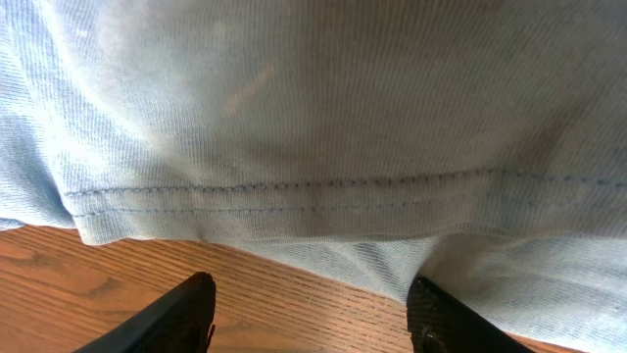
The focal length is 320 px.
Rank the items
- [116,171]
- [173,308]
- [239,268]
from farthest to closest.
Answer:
[239,268] > [116,171] > [173,308]

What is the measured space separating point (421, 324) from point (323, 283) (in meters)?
0.03

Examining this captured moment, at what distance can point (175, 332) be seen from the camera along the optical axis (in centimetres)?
7.2

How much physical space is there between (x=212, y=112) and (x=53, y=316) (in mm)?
174

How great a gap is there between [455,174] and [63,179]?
0.11m

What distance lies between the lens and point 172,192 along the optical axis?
91 millimetres

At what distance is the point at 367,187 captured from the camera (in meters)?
0.08

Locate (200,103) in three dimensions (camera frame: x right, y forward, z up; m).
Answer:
(-0.027, 0.075, 0.018)

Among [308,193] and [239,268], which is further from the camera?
[239,268]

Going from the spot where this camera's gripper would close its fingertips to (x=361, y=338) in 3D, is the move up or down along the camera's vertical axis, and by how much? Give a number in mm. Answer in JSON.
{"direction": "down", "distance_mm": 24}

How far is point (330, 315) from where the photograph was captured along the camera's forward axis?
112 millimetres

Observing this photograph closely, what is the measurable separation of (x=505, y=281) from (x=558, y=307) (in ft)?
0.05

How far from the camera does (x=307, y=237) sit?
3.37 inches

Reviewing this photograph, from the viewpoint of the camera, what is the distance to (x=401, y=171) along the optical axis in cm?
7.5

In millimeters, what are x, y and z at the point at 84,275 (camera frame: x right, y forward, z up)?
(-102, 140, -43)

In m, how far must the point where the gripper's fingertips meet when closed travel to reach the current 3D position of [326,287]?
0.01

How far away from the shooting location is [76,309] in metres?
0.16

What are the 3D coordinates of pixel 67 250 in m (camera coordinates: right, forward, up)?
(-0.105, 0.133, -0.031)

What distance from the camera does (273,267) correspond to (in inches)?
4.20

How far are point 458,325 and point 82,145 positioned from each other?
0.351 ft

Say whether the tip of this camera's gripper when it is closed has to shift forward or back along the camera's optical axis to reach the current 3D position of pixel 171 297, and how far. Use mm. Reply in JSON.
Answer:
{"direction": "back", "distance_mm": 21}

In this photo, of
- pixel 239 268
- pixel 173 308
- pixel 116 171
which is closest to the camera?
pixel 173 308

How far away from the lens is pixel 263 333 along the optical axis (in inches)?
5.01

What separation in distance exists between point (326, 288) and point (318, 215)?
3.5 cm

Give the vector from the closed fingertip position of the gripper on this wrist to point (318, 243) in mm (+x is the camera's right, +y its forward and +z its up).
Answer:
(2, -1, 14)

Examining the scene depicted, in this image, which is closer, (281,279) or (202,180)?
(202,180)
